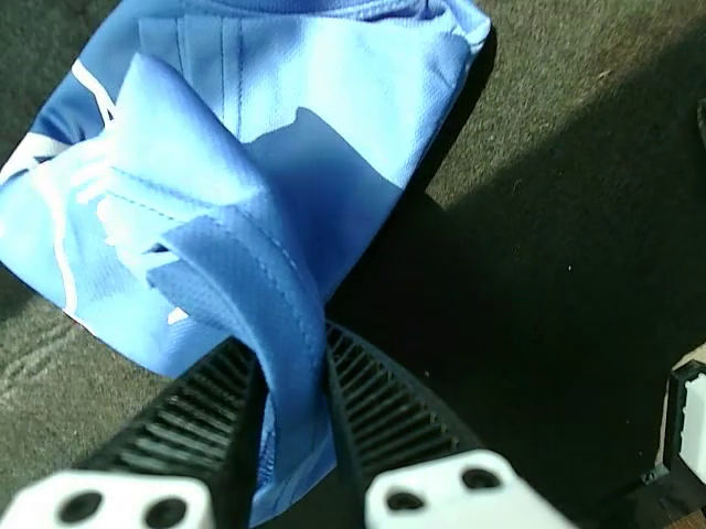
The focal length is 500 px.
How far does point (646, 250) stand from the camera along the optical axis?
214 mm

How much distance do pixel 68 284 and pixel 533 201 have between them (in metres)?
0.187

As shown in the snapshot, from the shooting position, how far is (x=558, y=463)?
0.242m

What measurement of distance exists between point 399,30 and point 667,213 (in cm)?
13.3

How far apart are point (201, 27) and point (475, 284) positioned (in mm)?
152

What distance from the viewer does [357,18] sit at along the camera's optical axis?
0.615 ft

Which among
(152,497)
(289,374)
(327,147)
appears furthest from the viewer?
(327,147)

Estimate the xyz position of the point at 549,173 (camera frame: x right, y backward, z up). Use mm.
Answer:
(85, -205, 34)

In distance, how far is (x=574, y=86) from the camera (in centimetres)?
19.5

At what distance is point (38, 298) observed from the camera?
0.730 feet

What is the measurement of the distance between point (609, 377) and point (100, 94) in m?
0.247

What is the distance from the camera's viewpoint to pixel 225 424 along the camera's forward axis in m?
0.092

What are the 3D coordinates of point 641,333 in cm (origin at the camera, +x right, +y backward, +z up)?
(13.3, -22.4, -3.4)

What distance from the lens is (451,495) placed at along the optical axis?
7.4 cm

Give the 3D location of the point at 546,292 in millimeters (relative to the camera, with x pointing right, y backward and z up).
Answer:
(90, -220, -15)

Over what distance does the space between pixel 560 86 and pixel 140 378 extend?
21.9 centimetres

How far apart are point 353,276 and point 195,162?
4.22 inches

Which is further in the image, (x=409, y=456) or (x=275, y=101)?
(x=275, y=101)

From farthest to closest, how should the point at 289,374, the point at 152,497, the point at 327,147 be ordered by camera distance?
the point at 327,147 > the point at 289,374 > the point at 152,497

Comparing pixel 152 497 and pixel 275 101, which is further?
pixel 275 101

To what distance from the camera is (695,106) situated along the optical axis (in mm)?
197

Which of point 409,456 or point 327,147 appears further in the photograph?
point 327,147

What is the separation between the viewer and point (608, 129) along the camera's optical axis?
0.200 meters
